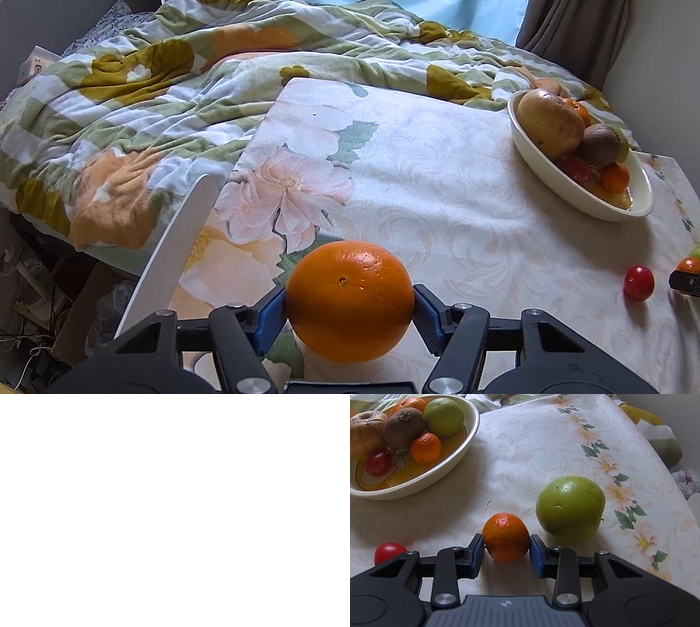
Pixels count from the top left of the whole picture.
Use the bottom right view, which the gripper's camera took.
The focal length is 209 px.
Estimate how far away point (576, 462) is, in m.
0.219
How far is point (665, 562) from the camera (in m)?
0.137
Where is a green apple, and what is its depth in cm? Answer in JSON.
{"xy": [569, 507], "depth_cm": 13.5}
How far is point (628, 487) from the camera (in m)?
0.193
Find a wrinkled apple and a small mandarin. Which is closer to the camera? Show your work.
Wrinkled apple: at (362, 434), depth: about 19.1 cm
Small mandarin: at (506, 537), depth: about 12.2 cm
Compare the depths: 12.2 < 19.1
Answer: small mandarin
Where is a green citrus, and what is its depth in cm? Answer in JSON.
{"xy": [444, 415], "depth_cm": 22.0}
